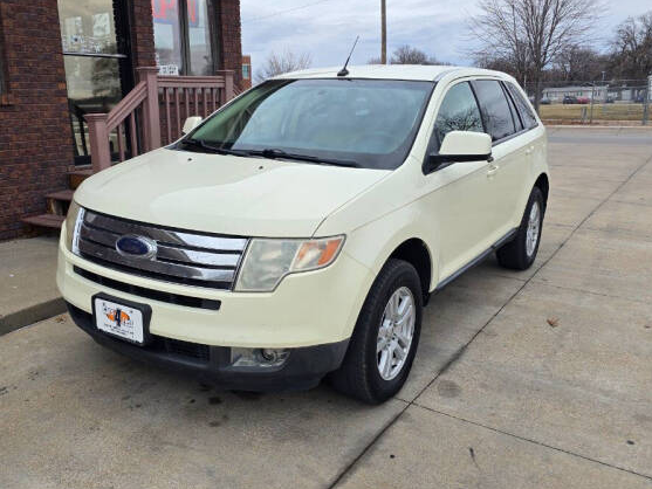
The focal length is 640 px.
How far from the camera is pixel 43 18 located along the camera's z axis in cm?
659

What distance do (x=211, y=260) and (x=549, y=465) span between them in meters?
1.79

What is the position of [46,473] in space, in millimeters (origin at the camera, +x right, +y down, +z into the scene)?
(-1249, 1023, 2758)

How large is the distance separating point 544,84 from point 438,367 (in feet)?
114

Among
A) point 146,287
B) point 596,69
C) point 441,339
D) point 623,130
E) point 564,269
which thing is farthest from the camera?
point 596,69

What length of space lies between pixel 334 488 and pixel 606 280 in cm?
397

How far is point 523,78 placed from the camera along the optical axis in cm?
3532

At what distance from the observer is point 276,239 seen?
2845mm

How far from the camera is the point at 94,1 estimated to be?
7.62 meters

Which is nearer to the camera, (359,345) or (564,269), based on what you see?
(359,345)

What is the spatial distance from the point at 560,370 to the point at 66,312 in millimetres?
3425

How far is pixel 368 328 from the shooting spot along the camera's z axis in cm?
312

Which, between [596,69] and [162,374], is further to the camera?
[596,69]

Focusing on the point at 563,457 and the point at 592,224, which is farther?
the point at 592,224

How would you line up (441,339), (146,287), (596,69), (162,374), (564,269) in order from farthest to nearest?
(596,69) → (564,269) → (441,339) → (162,374) → (146,287)

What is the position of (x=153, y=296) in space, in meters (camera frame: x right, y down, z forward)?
(-0.82, 0.25, 2.99)

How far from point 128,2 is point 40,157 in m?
2.41

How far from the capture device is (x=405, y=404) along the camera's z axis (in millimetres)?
3499

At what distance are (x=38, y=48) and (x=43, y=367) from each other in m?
4.24

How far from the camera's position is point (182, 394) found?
3481 millimetres

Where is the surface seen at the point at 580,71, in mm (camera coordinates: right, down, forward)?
(18696, -12791, 49103)

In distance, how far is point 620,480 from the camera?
9.51 ft

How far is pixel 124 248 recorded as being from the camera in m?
3.06
